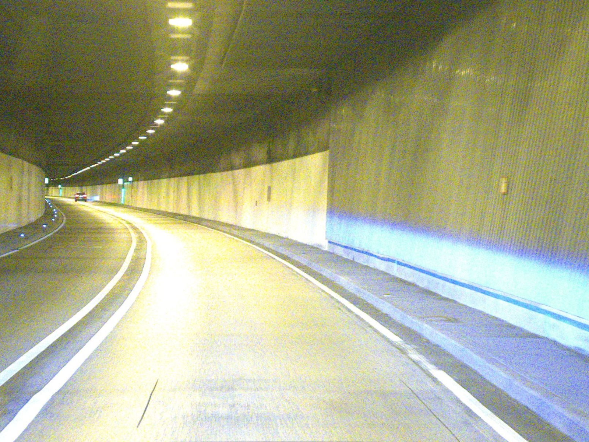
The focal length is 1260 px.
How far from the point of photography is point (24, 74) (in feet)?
119

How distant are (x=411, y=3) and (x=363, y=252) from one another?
26.4 ft

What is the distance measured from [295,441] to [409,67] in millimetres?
15318

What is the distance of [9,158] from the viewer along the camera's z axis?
40883 millimetres

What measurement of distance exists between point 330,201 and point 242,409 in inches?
1018

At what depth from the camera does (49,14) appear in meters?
22.9

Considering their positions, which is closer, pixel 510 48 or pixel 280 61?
pixel 510 48

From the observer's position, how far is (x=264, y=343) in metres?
13.1

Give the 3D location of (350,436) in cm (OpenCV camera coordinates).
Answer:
(35, 136, 801)

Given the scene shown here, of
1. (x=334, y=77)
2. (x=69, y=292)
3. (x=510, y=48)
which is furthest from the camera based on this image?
(x=334, y=77)

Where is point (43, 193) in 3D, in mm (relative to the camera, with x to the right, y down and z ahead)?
(-11740, -1294, 58868)

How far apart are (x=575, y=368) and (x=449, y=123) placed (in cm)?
859

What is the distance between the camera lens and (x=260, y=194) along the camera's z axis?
54555 millimetres

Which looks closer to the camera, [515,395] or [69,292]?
[515,395]

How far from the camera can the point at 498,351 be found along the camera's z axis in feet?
37.5

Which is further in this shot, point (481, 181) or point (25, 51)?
point (25, 51)

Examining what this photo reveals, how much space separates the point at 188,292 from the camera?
20.0 meters

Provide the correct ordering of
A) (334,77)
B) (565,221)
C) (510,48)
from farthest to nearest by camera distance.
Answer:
(334,77) → (510,48) → (565,221)

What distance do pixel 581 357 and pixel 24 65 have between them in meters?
24.9

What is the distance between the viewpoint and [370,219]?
26.8m

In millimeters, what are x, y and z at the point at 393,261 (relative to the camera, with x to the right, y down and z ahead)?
(1899, 766, 24243)

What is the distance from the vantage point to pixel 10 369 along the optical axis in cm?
1095

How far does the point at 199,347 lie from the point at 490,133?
5.26 meters
